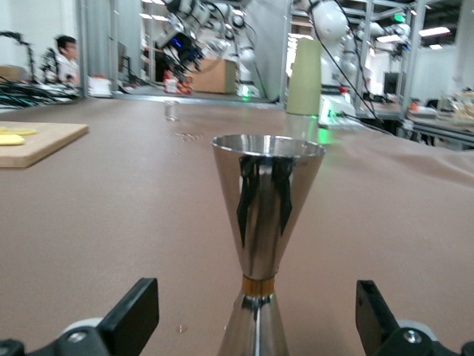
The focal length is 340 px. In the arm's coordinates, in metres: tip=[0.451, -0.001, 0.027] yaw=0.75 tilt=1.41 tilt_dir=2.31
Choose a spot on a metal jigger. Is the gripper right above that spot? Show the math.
Metal jigger: pixel (268, 172)
Spot straight below the gripper: (255, 355)
Offset right in the image: about 0.002 m
Offset up in the image: about -0.023 m (measured in the arm's xy plane; from this camera angle, the point appears above the landing spot)
Image right, in the arm's axes = (cos(yaw), sin(yaw)) = (cos(0.75), sin(0.75)) = (0.732, 0.682)
Image up, in the arm's axes = (-sin(yaw), cos(yaw)) = (-0.682, 0.732)
Move = offset right * image right + offset up * image up = 0.002 * (0.732, 0.682) + (-0.023) * (-0.682, 0.732) = (0.017, -0.015) m
Target = tip + move = (0.451, -0.001) + (0.017, -0.015) = (0.468, -0.016) m
Distance to move = sqrt(0.017^2 + (-0.015)^2) = 0.023 m
Lined up (within 0.02 m)? 0.023 >= 0.02, so no
